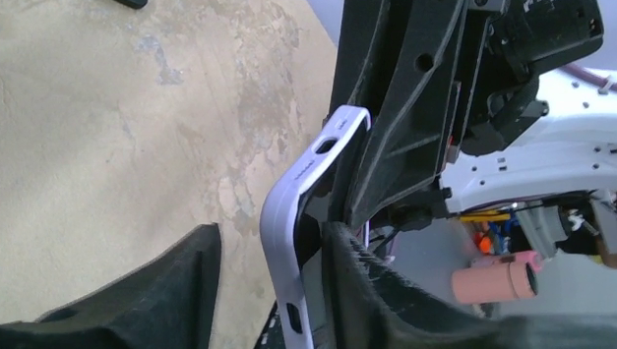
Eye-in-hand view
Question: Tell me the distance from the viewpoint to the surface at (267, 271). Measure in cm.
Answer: 46.1 centimeters

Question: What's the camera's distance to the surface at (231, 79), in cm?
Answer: 49.6 centimeters

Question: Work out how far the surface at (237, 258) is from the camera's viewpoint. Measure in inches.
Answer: 17.1 inches

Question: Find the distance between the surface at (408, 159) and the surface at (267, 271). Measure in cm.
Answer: 28.7 centimeters

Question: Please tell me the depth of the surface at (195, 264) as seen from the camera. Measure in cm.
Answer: 11.0 centimeters

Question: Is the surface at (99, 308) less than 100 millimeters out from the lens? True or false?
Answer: true

